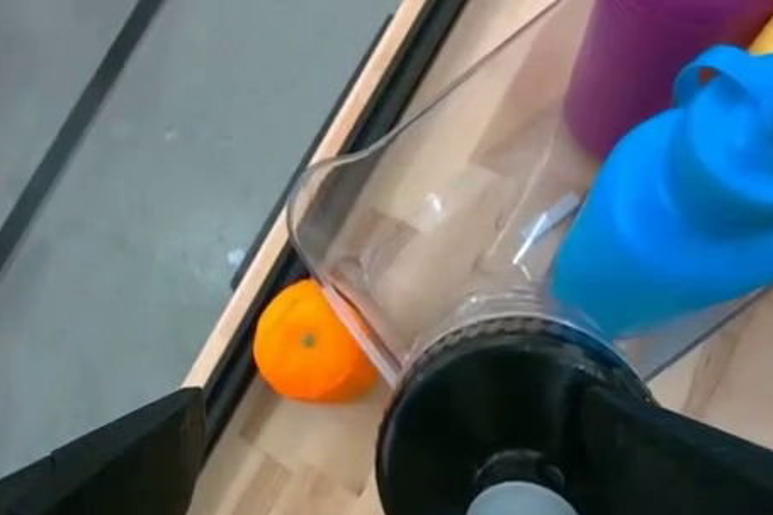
<question>To bring the blue bottle near 721,181 to the middle of the view, should the viewport pan right or left?</question>
<answer>Right.</answer>
<question>Trimming one side off the image so that the blue bottle near 721,181 is cut out, which side goes, the right or left?</question>
<answer>Right.</answer>
<question>If this photo were flipped upside down, would the small orange near 316,367 appear below the blue bottle near 721,181?</question>
<answer>No.</answer>
<question>A rope from the camera is just long enough to reach the blue bottle near 721,181. Would it reach the small orange near 316,367 too?</question>
<answer>No.</answer>
